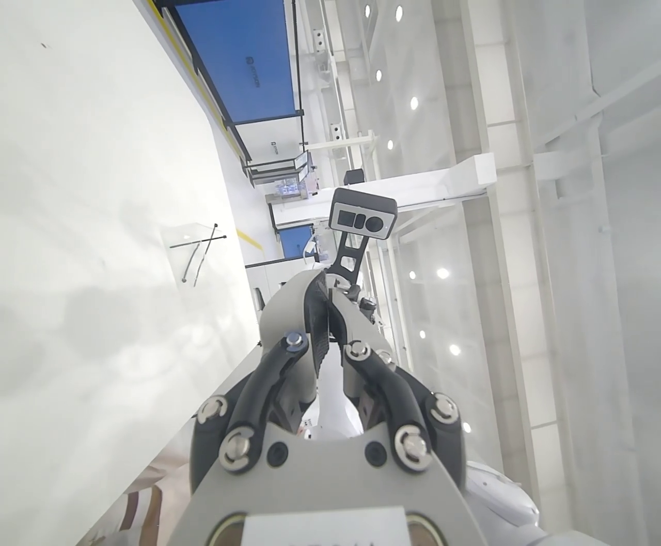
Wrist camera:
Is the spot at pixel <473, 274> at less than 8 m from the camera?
yep
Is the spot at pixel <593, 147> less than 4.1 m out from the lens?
yep
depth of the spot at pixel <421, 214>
It's about 4.0 m away.
